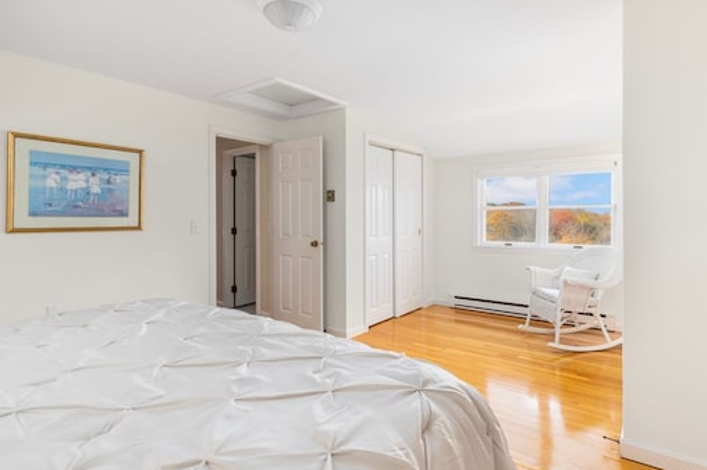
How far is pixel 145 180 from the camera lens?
129 inches

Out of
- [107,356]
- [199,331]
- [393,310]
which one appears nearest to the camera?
[107,356]

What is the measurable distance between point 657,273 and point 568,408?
1078 mm

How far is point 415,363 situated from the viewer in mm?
1279

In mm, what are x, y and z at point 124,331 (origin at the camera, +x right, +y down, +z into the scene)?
(-910, 384, 1618)

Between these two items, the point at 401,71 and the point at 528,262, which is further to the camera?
the point at 528,262

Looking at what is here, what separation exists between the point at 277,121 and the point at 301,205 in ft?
3.37

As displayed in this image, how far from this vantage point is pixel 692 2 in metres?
1.65

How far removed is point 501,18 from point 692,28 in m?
0.88

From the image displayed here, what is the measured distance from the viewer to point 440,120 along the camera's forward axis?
4.25m

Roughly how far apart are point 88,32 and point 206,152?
4.69 ft

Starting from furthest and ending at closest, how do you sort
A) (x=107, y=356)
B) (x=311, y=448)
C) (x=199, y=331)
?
(x=199, y=331) > (x=107, y=356) > (x=311, y=448)

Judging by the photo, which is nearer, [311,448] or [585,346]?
[311,448]

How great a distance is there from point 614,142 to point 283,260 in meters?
3.79

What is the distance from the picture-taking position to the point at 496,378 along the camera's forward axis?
2.82 meters

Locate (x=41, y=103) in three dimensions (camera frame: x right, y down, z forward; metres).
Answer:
(-2.14, -0.91, 2.76)

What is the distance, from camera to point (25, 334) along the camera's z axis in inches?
63.6

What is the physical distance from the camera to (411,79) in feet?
9.82

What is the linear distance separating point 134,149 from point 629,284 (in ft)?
11.7

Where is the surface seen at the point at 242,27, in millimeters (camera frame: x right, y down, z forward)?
(-632, -1204, 2214)

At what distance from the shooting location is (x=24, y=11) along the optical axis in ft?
6.92

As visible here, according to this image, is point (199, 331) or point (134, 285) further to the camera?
point (134, 285)

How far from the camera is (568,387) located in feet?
8.70
